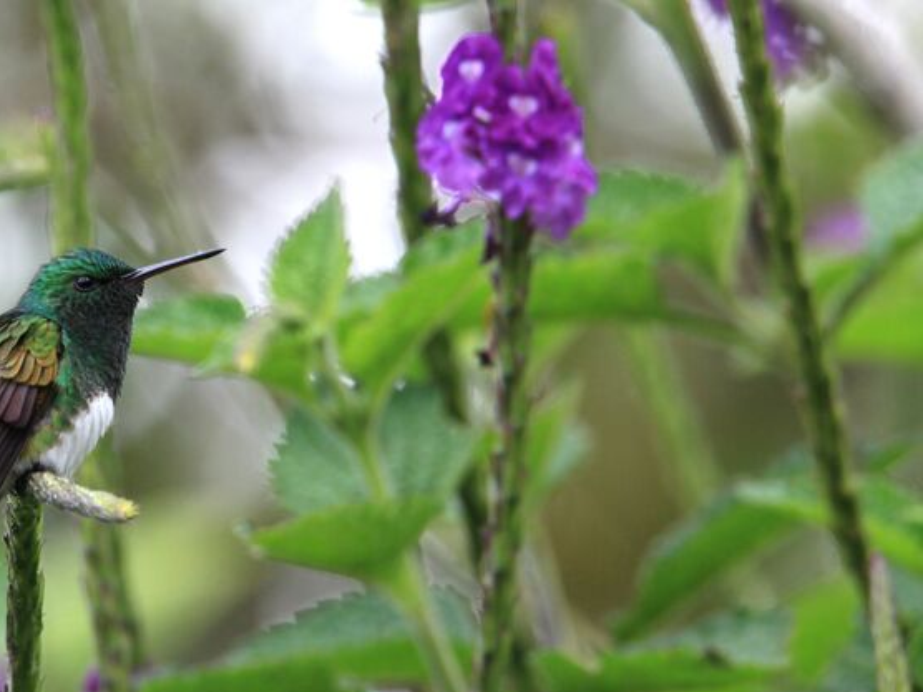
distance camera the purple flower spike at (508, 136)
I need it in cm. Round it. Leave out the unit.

49

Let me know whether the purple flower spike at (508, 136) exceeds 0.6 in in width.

yep

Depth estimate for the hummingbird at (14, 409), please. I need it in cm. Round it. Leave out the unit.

44

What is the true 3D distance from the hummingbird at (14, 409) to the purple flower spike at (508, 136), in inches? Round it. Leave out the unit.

4

